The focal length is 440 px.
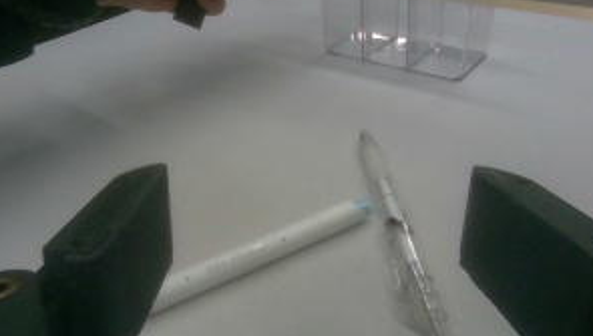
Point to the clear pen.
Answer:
[399, 236]

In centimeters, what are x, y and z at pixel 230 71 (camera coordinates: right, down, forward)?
(-6.0, -8.7, 39.0)

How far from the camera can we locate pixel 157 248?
0.288 feet

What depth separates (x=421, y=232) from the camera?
220 millimetres

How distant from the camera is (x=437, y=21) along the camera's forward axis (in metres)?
0.317

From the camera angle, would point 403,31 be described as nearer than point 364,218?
No

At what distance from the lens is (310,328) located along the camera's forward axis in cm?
18.3

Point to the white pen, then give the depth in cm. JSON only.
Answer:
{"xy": [254, 256], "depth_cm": 20.4}

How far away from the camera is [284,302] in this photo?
0.194 m

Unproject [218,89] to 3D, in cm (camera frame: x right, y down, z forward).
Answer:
(-6.6, -6.6, 36.4)

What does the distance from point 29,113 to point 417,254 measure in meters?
0.337

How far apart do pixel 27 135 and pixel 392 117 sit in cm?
28.0

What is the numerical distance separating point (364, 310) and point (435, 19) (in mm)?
223

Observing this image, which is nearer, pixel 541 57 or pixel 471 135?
pixel 471 135

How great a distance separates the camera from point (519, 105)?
30.2 centimetres

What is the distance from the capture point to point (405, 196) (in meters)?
0.241

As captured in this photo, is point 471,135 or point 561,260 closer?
point 561,260

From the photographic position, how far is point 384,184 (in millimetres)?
244

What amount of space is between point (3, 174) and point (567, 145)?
1.199 ft
